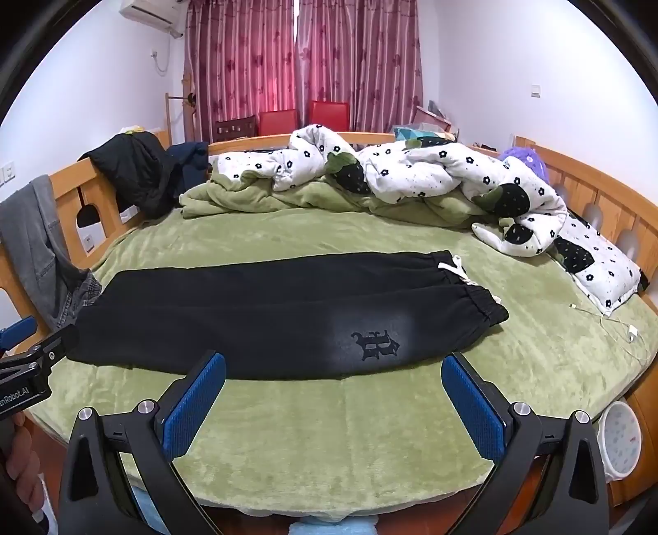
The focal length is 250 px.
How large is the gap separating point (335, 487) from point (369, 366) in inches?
7.20

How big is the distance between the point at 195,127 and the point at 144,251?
6.828 feet

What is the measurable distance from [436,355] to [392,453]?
175 mm

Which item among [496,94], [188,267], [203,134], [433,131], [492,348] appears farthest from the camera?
[203,134]

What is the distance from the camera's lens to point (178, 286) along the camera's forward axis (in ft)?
1.72

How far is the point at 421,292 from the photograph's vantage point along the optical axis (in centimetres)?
46.1

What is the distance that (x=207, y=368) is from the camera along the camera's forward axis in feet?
0.30

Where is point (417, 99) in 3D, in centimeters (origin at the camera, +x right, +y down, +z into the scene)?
(84.7, -183.5, 199.2)

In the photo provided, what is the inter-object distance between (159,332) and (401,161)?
82.0 cm

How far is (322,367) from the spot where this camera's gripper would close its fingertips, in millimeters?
248

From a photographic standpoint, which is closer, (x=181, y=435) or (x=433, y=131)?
(x=181, y=435)

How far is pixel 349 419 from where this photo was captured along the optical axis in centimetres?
30.5

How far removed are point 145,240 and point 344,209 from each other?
75.6 cm

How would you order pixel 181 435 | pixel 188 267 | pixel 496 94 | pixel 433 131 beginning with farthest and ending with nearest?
pixel 433 131 → pixel 496 94 → pixel 188 267 → pixel 181 435

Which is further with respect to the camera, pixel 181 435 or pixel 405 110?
pixel 405 110

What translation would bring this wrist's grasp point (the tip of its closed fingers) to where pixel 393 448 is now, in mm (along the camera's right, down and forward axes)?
(76, 178, 141)

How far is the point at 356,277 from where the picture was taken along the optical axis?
546mm

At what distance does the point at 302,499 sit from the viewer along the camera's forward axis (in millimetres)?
217

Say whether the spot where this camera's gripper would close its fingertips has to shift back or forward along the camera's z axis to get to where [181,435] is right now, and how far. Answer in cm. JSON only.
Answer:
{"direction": "back", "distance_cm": 6.6}

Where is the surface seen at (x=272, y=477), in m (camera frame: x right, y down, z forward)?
(-0.074, 0.239, 0.236)

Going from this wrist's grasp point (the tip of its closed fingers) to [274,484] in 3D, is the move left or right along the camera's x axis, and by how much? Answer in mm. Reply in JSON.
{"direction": "left", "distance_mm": 73}

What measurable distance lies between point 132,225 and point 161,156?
323 millimetres

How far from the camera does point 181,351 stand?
367 mm

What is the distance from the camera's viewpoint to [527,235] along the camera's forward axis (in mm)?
613

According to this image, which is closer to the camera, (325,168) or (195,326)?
(195,326)

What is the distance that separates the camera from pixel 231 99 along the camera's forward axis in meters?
1.85

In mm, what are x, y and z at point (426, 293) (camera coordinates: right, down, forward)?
(176, 23, 460)
